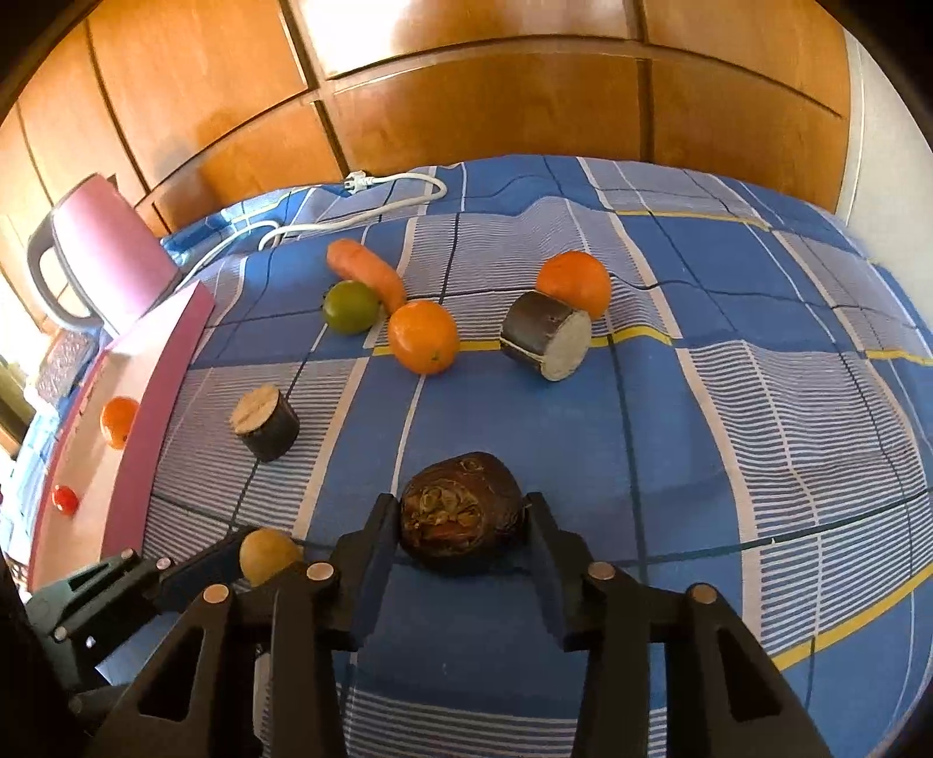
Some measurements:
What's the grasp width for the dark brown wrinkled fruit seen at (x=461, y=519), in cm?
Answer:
approx. 4.0 cm
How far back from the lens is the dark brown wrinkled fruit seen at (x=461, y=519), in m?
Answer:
approx. 0.103 m
